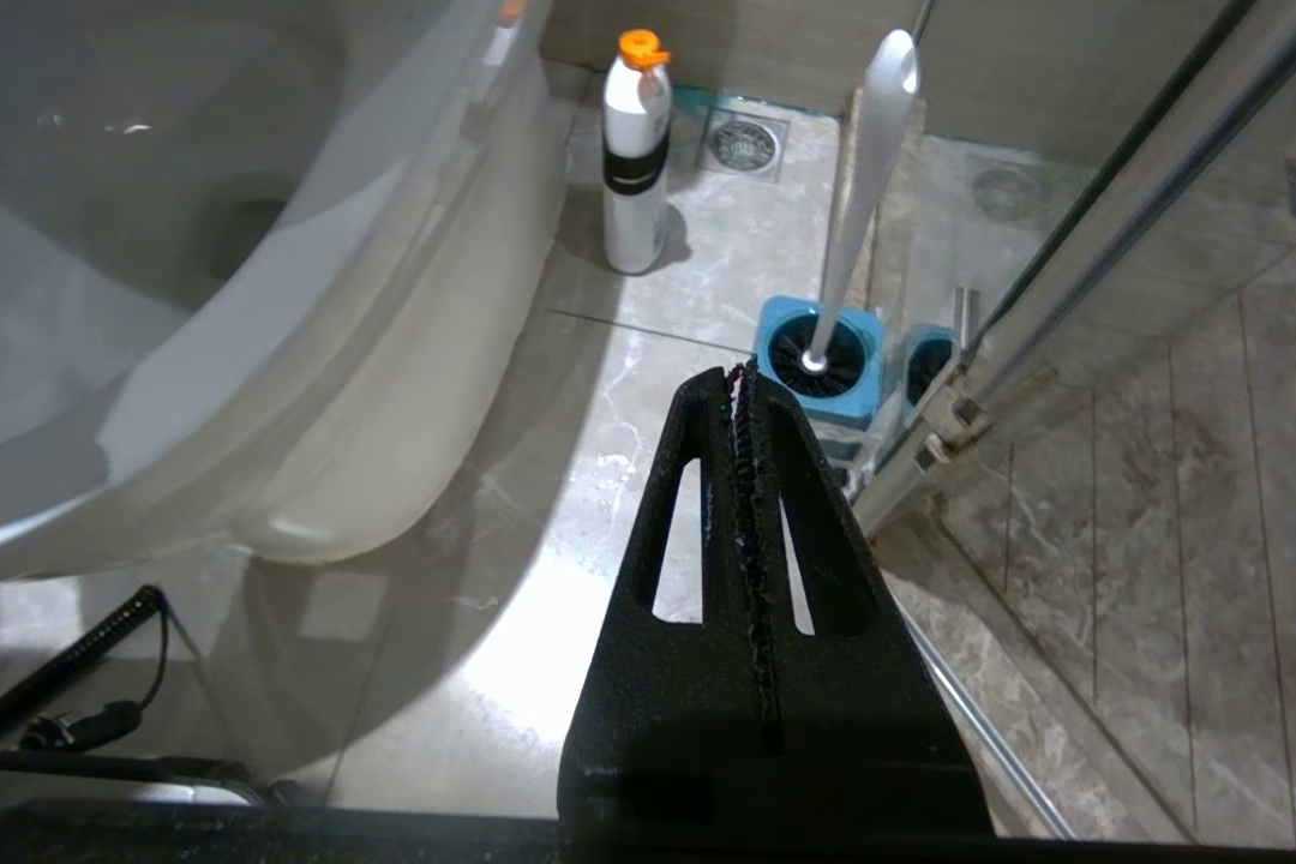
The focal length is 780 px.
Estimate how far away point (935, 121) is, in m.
0.847
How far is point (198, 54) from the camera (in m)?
0.527
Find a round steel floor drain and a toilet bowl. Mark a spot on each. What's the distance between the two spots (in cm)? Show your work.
Round steel floor drain: pixel (744, 145), depth ≈ 88.8 cm
Toilet bowl: pixel (227, 190), depth ≈ 57.8 cm
Difference in the image plane ≈ 44.8 cm
Depth difference = 88.8 − 57.8 = 31.0 cm
Straight-line distance = √(difference in the image plane² + depth difference²) = √(44.8² + 31.0²) = 54.5 cm
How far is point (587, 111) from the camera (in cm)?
88.6
